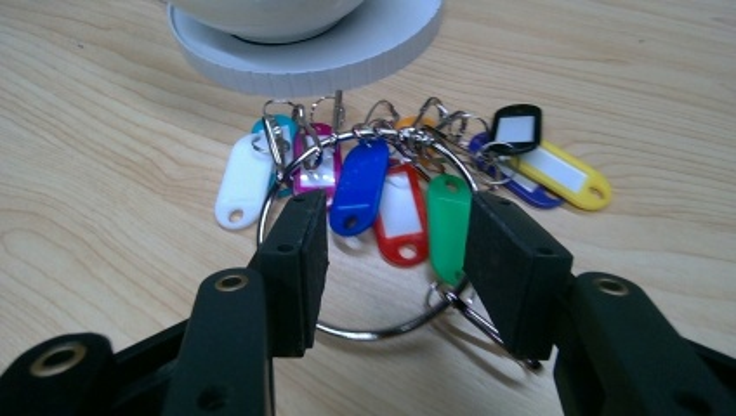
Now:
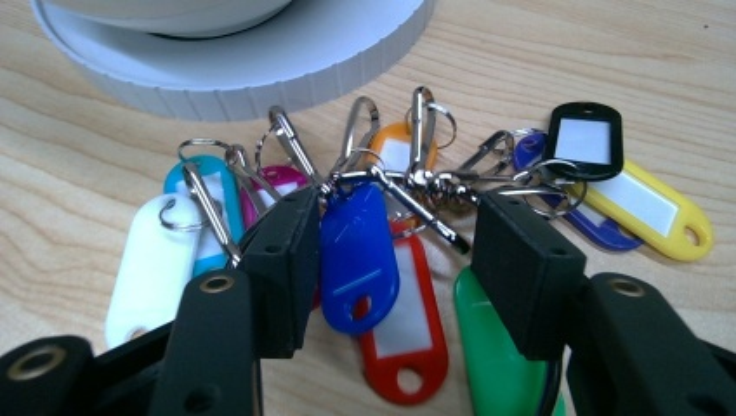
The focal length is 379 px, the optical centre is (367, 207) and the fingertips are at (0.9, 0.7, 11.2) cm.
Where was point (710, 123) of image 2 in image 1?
[635, 104]
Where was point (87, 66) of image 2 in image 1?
[205, 59]
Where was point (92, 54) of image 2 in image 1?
[208, 52]
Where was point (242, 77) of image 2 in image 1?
[305, 66]
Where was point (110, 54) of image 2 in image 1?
[219, 53]
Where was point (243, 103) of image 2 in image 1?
[305, 83]
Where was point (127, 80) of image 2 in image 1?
[230, 67]
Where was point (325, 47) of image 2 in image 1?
[360, 48]
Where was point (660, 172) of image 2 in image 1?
[593, 132]
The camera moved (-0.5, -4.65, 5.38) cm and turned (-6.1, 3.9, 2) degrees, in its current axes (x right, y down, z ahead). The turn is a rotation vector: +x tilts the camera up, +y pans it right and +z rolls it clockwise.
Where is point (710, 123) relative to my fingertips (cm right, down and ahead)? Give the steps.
Match in image 1: (635, 104)
Lens distortion: small
Without the rotation = (635, 104) rotated by (6.1, -3.9, -2) degrees = (602, 56)
Disparity in x = 602 - 710 = -108 px
Pixels from centre = 602 - 367 = 235 px
Depth = (focal length · move right - pixels from centre · move ahead) / disparity = (379 · (-0.5) - 235 · 5.38) / (-108) = (-189.5 - 1264.3) / (-108) = -1453.8 / (-108) = 13.5 cm
Right of the camera ≈ 12.4 cm
Down from the camera ≈ -3.0 cm
From the fingertips = (right, down, depth) - fingertips = (12.4, -3.0, 13.5) - (0.9, 0.7, 11.2) = (11.5, -3.7, 2.3) cm
Would the fingertips close on that exact spot? no
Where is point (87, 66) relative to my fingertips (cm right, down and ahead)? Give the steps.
Match in image 1: (205, 59)
Lens distortion: small
Without the rotation = (205, 59) rotated by (6.1, -3.9, -2) degrees = (158, 11)
Disparity in x = 158 - 87 = 71 px
Pixels from centre = 158 - 367 = -209 px
Depth = (focal length · move right - pixels from centre · move ahead) / disparity = (379 · (-0.5) - (-209) · 5.38) / 71 = (-189.5 - (-1124.42)) / 71 = 934.92 / 71 = 13.2 cm
Right of the camera = (x - centre x) · depth / focal length = (87 - 367) · 13.2 / 379 = -9.8 cm
Down from the camera = (y - centre y) · depth / focal length = (66 - 207) · 13.2 / 379 = -4.9 cm
From the fingertips = (right, down, depth) - fingertips = (-9.8, -4.9, 13.2) - (0.9, 0.7, 11.2) = (-10.7, -5.6, 2.0) cm
Would the fingertips close on that exact spot? no
